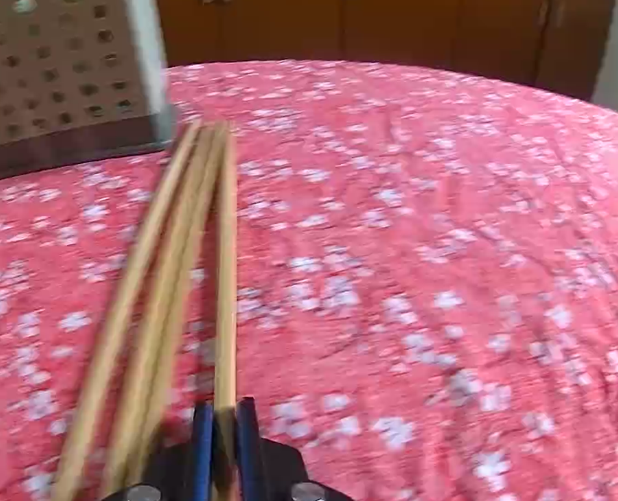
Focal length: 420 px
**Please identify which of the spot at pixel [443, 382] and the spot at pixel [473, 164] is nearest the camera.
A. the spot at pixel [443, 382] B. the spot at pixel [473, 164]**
A

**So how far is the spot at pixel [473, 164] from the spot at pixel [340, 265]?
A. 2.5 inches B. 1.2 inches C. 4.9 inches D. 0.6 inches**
C

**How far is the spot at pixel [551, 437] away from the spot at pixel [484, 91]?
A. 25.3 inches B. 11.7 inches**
B

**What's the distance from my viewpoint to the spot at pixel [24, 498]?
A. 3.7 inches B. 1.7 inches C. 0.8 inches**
A

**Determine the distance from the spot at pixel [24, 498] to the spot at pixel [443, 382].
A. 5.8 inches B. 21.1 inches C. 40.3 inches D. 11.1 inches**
A

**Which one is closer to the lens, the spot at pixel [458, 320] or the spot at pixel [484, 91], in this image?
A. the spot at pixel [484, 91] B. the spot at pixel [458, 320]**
B

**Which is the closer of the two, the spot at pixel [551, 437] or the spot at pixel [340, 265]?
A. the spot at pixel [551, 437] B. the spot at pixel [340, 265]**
A

